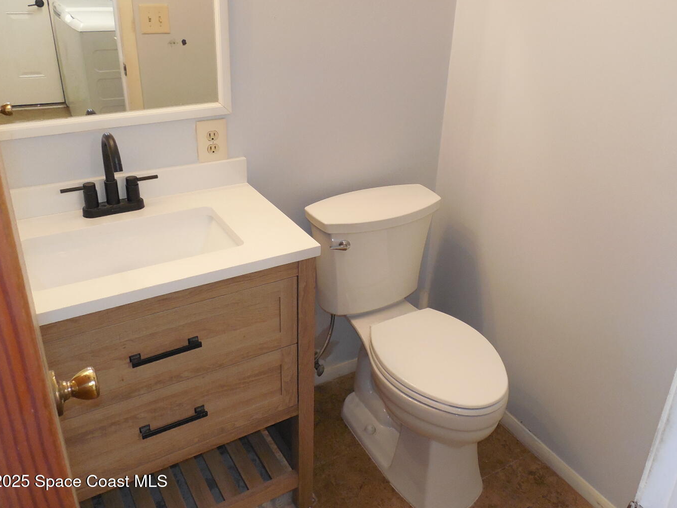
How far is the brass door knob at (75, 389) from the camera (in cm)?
80.9
